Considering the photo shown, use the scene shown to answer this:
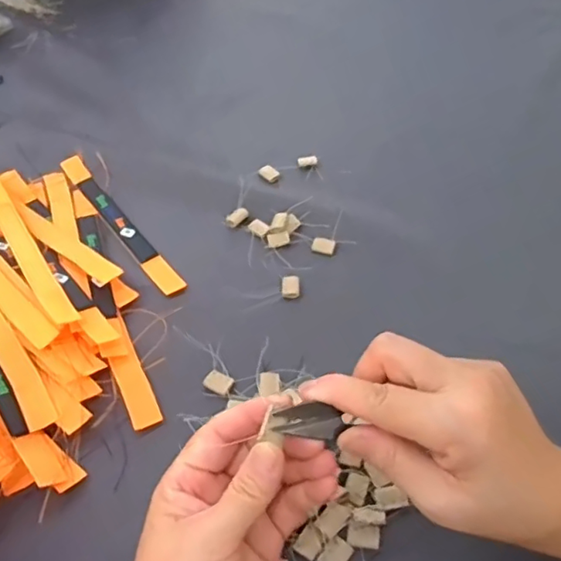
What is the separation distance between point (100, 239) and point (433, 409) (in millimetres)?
366

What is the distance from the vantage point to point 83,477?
375mm

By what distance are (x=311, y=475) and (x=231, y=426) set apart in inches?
1.89

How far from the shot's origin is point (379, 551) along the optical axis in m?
0.33

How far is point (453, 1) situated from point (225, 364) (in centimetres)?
69.1

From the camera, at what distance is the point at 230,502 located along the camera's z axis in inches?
10.25

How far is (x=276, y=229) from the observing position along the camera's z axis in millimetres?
511

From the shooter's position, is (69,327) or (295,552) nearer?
(295,552)

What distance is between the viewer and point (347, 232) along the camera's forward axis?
0.51 meters

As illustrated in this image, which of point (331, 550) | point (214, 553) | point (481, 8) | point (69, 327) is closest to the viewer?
point (214, 553)

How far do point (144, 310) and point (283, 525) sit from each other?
0.23 m

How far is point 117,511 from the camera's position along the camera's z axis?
0.36 metres

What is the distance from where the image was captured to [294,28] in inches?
30.60

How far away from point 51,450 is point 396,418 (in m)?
0.25

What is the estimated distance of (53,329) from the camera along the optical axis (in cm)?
43.3

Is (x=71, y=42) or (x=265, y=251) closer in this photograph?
(x=265, y=251)

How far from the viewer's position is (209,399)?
40.8cm

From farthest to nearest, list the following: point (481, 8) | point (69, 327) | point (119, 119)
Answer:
point (481, 8)
point (119, 119)
point (69, 327)

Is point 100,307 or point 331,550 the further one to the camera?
point 100,307

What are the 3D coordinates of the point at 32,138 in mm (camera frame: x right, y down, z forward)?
(-267, -152, 607)

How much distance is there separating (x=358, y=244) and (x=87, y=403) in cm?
25.8

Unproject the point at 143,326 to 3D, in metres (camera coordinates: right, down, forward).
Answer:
(-0.111, 0.037, 0.455)

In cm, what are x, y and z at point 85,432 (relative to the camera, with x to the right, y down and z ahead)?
(-13.7, 10.7, 39.4)
